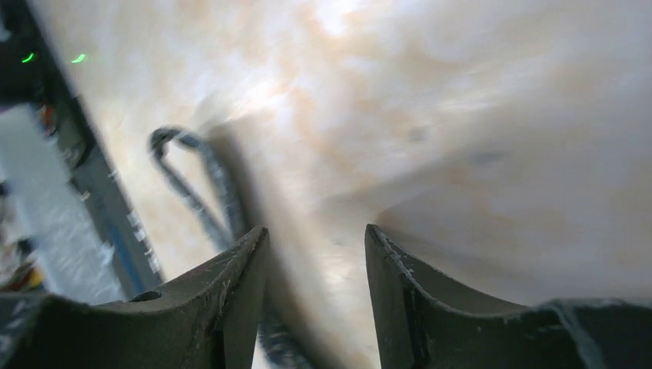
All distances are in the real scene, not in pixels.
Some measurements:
measured distance the spot at pixel (328, 53) to the spot at pixel (376, 354): 14.7cm.
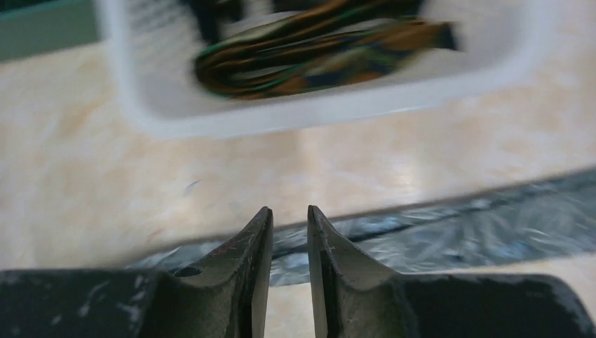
measured distance the spot at pixel (31, 141) to the spot at pixel (104, 193): 10.4cm.
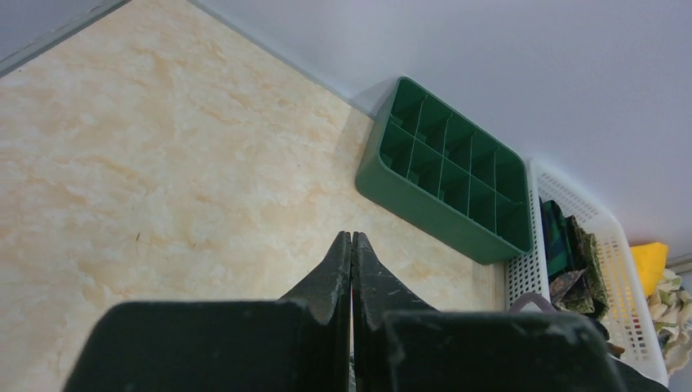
measured distance the spot at pixel (310, 184) to the spot at pixel (172, 169): 18.1cm.
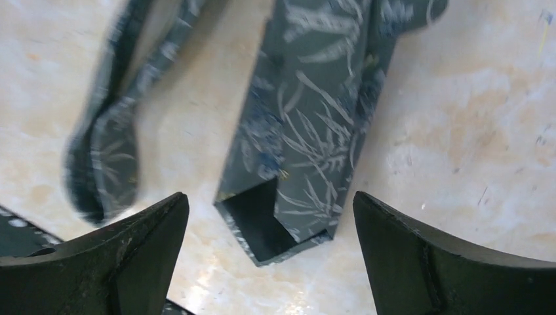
measured distance the spot at pixel (417, 159) to the spot at pixel (318, 271): 9.7cm.
